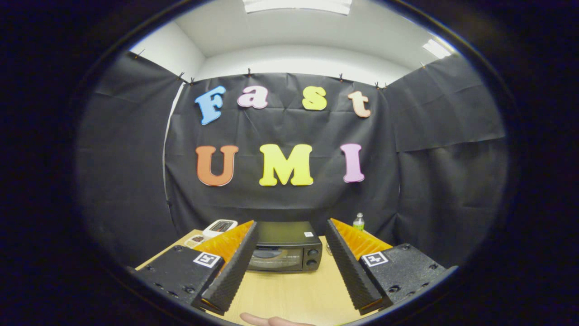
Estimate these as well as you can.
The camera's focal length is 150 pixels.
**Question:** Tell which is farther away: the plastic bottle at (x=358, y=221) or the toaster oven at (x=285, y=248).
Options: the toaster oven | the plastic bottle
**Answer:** the plastic bottle

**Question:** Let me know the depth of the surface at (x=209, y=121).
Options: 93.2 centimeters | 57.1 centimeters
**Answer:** 93.2 centimeters

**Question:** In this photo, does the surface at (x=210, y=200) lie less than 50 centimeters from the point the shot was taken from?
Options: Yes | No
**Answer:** No

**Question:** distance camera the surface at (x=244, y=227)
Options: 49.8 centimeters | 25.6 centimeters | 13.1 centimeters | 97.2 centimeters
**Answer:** 13.1 centimeters

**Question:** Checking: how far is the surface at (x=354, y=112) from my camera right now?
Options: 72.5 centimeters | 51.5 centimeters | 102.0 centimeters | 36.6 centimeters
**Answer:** 102.0 centimeters

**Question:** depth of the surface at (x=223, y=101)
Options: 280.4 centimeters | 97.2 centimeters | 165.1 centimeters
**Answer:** 97.2 centimeters

